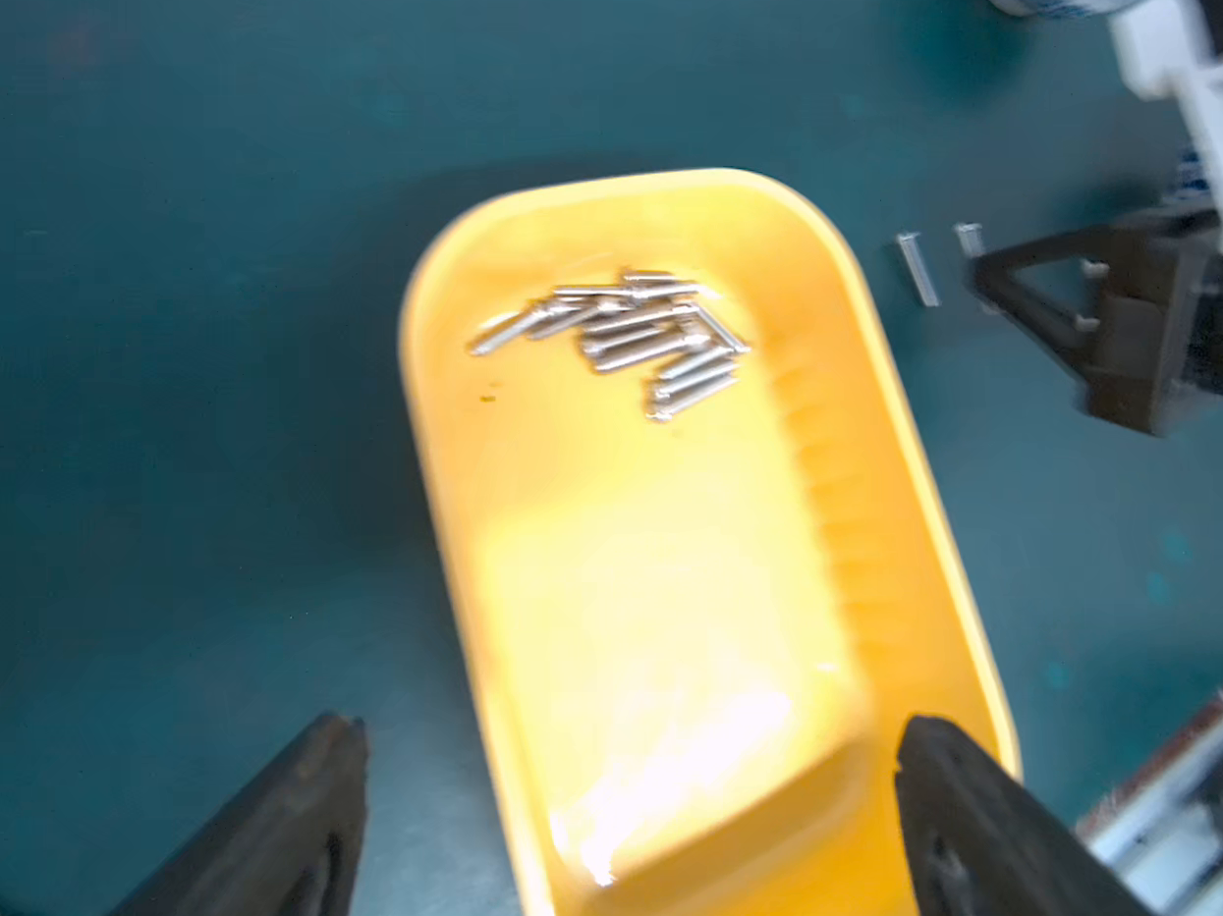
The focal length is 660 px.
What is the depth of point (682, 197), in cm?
24.0
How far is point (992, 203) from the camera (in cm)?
35.8
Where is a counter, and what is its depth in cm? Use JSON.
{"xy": [58, 424], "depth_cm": 20.7}
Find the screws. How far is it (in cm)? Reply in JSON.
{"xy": [609, 332], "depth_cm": 26.9}
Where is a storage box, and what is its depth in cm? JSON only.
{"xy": [876, 444], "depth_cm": 24.5}
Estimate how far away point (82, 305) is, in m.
0.217
